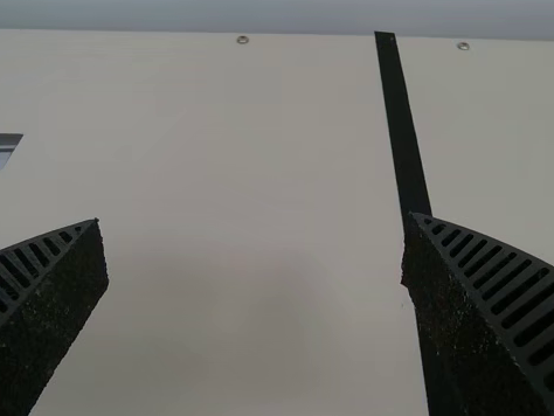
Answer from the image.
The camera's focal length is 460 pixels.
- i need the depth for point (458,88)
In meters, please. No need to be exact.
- Depth: 0.48 m.
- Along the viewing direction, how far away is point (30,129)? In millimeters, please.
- About 443 mm.
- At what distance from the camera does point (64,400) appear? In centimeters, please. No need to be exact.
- About 27 cm.
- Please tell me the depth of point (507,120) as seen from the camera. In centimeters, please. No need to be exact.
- Close to 44 cm.
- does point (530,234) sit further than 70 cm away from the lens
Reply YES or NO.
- NO
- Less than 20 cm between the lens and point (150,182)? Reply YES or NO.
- NO
